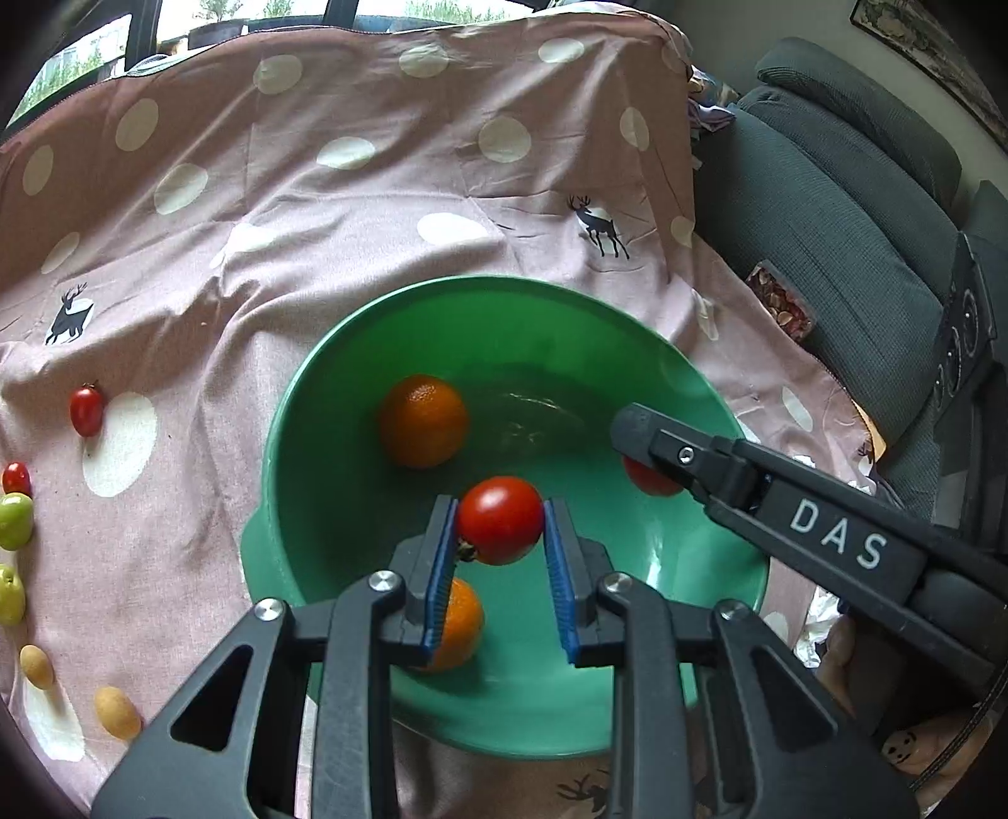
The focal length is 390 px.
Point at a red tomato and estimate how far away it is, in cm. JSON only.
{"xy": [502, 516], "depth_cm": 10.6}
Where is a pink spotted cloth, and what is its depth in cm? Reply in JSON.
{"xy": [229, 200], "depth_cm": 26.6}
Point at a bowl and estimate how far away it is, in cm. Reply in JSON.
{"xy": [544, 362], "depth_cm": 22.5}
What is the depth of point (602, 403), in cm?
22.6
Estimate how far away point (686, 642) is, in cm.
6.3
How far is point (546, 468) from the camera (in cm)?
21.5
